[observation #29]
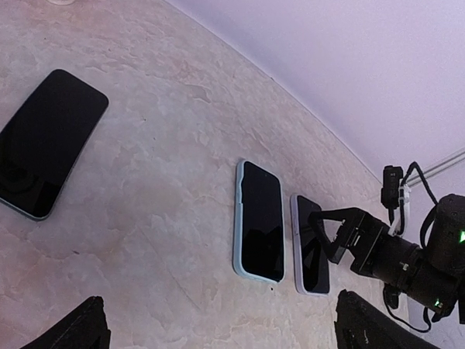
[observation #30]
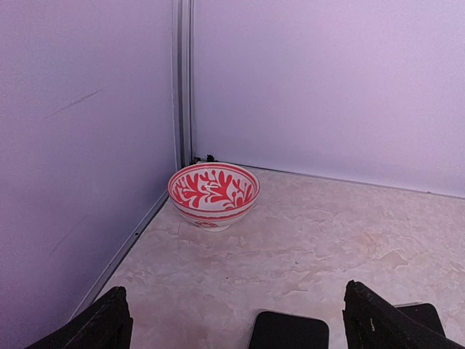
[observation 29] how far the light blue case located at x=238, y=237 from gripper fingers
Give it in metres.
0.198 m

